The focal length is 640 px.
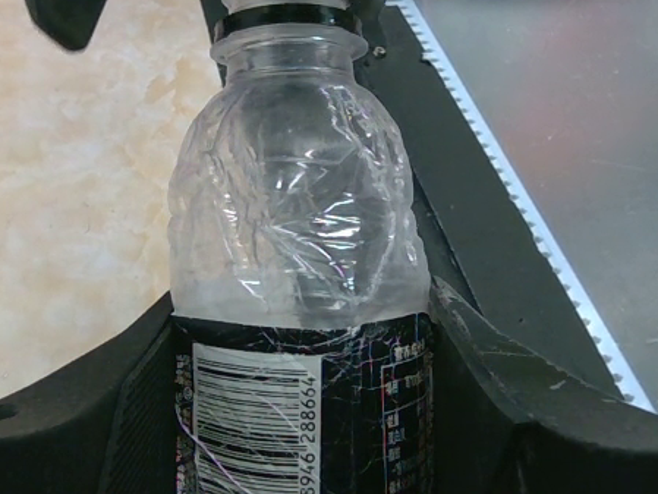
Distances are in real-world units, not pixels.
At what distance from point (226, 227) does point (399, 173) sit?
0.04 m

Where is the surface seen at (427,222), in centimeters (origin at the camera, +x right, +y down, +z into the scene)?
(5.7, -1.5, 37.3)

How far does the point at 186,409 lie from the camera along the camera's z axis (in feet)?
0.38

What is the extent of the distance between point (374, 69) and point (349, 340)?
1.197ft

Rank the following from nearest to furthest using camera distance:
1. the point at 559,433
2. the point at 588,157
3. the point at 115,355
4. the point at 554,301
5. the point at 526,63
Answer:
the point at 559,433
the point at 115,355
the point at 554,301
the point at 588,157
the point at 526,63

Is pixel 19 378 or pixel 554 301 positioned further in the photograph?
pixel 554 301

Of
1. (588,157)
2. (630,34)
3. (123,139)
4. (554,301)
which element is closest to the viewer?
(554,301)

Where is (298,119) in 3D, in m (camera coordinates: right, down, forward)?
(-0.006, -0.023, 0.113)

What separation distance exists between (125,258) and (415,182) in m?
0.18

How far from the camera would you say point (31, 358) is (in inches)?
11.65

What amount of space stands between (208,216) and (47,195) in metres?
0.28

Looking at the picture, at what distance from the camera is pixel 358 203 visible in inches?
4.39

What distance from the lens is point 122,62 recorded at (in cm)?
42.1

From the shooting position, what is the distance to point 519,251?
1.207ft

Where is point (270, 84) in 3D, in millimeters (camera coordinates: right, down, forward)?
(-11, -30, 116)

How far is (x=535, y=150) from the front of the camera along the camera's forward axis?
1.376 ft

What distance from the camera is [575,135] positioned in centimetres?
43.2

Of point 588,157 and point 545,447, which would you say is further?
point 588,157

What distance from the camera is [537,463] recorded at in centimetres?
7.8

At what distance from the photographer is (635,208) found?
0.40 metres

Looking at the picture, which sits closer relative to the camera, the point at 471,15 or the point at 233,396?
the point at 233,396

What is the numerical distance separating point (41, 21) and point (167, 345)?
0.225 ft

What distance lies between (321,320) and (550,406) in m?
0.04
